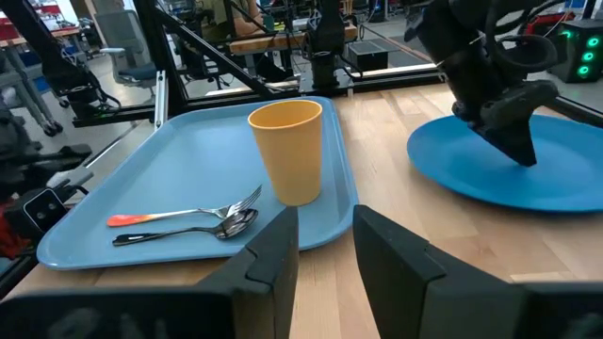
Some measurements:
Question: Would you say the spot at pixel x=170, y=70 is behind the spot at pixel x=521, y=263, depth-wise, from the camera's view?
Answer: yes

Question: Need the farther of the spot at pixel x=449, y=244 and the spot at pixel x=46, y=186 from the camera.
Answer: spot at pixel x=46, y=186

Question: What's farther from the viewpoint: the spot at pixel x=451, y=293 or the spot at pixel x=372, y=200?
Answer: spot at pixel x=372, y=200

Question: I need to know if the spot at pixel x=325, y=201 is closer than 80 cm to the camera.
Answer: yes

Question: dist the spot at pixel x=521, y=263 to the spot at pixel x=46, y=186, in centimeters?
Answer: 52.1

